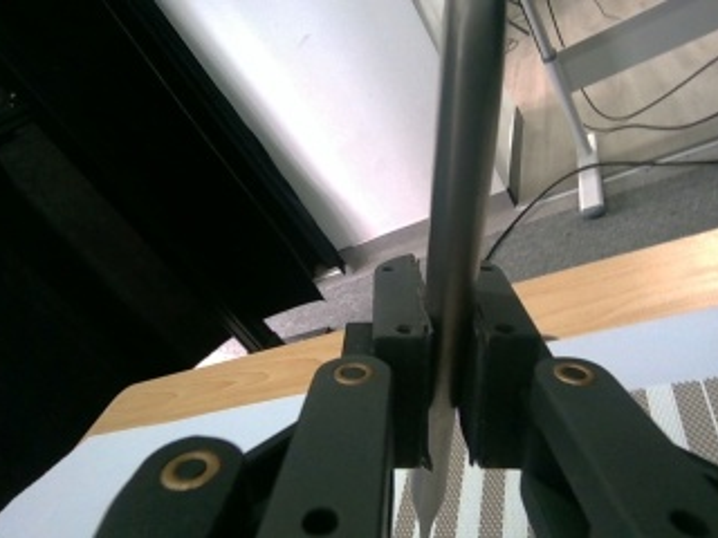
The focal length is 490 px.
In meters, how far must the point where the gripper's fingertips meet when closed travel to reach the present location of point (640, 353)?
0.181

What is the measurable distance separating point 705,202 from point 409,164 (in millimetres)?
918

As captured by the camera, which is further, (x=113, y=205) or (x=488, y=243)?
(x=488, y=243)

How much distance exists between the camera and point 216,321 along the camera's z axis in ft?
5.389

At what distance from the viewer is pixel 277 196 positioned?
186.3 centimetres

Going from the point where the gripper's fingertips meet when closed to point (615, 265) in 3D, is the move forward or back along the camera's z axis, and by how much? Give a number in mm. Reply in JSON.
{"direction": "forward", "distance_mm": 211}

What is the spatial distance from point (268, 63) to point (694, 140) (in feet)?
4.526

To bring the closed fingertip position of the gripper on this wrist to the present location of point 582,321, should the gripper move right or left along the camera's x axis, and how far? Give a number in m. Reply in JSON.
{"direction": "right", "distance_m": 0.126}

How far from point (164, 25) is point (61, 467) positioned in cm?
151.6

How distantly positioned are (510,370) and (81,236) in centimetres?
156.2

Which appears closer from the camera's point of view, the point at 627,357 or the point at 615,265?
the point at 627,357

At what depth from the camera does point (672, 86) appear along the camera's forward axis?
1710 mm

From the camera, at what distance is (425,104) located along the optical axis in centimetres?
158.6

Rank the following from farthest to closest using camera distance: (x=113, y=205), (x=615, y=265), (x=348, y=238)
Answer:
(x=348, y=238)
(x=113, y=205)
(x=615, y=265)

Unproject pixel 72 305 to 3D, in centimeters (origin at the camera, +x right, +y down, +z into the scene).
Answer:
(-76.6, 9.9, 135.9)

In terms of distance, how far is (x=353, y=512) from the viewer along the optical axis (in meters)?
0.049

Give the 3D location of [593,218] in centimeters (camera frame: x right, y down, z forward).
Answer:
(70.1, -15.1, 141.0)

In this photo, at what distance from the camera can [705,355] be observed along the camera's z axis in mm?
216

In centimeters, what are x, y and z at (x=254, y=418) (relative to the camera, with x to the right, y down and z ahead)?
(-8.2, 11.9, 39.4)

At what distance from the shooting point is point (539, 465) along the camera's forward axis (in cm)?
7.2

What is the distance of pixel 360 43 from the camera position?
153.1 cm

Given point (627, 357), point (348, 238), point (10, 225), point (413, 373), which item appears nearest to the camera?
point (413, 373)

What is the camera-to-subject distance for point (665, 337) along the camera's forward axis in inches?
9.31

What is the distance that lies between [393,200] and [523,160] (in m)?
0.576

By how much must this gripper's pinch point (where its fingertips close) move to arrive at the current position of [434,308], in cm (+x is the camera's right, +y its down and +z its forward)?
(-0.3, 0.1, -2.7)

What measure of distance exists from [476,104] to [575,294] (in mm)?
288

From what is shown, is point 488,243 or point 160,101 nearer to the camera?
point 160,101
